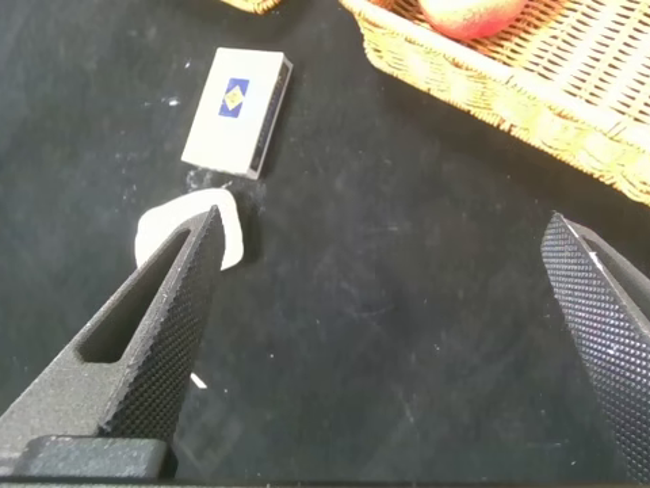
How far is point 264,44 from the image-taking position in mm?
370

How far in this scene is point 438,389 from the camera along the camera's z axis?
0.869 feet

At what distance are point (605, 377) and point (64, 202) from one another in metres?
0.45

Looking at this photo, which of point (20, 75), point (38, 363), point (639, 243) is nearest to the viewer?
point (639, 243)

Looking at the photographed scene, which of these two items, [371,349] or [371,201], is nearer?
[371,349]

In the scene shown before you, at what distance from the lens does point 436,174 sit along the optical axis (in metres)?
0.29

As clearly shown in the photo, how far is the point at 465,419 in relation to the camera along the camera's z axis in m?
0.26

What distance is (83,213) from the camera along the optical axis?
0.41 m

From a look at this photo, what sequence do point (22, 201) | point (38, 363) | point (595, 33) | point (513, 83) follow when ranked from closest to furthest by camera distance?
point (513, 83) < point (595, 33) < point (38, 363) < point (22, 201)

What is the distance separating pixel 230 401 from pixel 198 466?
0.05 meters

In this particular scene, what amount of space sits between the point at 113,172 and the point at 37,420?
0.38 m

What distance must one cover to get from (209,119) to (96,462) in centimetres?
32.1

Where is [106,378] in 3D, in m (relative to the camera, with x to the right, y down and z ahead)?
(-0.037, 0.023, 0.076)

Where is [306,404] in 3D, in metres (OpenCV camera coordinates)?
(-0.012, 0.108, 0.295)

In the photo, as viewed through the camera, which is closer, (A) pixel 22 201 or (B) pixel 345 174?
(B) pixel 345 174

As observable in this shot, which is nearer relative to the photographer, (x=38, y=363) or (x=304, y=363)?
(x=304, y=363)

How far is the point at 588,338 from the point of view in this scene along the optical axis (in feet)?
0.31

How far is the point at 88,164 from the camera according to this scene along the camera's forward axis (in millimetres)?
417

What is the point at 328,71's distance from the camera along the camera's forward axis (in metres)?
0.34

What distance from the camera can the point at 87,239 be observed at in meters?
0.40

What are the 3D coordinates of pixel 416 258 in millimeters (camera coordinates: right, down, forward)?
(61, 9, 286)

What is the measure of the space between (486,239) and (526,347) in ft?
0.23

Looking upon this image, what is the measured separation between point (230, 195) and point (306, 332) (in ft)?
0.39
